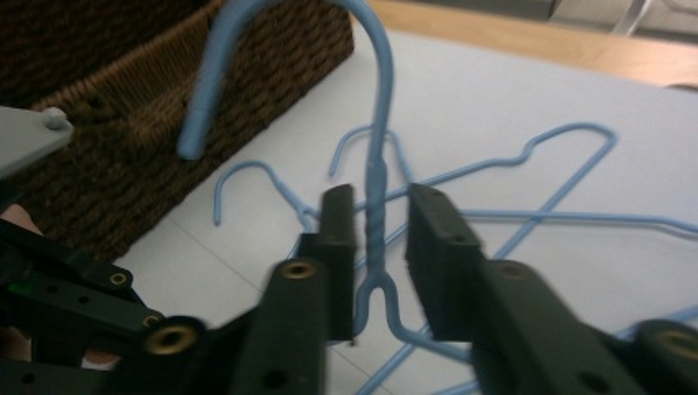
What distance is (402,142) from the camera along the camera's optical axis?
0.285 meters

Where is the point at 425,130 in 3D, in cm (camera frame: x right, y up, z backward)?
(6.2, 5.3, -28.8)

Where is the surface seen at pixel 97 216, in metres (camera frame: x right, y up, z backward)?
(-0.169, -0.013, -0.240)

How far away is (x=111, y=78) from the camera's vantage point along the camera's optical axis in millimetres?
205

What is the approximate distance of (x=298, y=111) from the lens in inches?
13.02

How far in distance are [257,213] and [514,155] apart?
19.2 centimetres

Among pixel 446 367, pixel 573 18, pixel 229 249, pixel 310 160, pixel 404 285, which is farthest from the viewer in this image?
pixel 573 18

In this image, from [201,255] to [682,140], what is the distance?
13.36 inches

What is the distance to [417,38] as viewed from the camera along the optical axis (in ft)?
1.216

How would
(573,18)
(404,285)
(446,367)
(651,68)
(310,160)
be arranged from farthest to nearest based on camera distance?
(573,18), (651,68), (310,160), (404,285), (446,367)

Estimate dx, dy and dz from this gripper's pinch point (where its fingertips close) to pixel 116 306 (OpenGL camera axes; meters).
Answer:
(-0.096, -0.035, -0.021)

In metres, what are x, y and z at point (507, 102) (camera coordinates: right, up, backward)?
(0.131, 0.077, -0.292)

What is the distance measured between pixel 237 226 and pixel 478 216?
168 mm

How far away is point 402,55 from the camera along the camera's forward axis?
357 mm

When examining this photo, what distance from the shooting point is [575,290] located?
0.195 metres

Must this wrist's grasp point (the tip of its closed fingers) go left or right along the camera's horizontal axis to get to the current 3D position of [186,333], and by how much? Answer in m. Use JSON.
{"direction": "left", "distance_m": 0.036}

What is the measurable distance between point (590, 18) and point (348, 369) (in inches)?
68.64

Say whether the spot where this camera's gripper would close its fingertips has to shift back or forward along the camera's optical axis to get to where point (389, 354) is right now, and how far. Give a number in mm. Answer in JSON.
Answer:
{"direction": "forward", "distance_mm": 79}

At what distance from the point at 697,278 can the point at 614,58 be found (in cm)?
23.5

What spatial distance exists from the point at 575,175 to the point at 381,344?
0.559ft

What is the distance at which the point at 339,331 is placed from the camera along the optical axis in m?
0.079

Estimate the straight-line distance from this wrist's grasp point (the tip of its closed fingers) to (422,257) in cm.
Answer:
2.7

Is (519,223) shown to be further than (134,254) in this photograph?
No

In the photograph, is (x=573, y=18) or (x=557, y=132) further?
(x=573, y=18)

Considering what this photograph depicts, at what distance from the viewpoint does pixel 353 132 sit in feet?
0.975

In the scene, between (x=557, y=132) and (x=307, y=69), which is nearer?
(x=557, y=132)

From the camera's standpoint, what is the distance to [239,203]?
274 mm
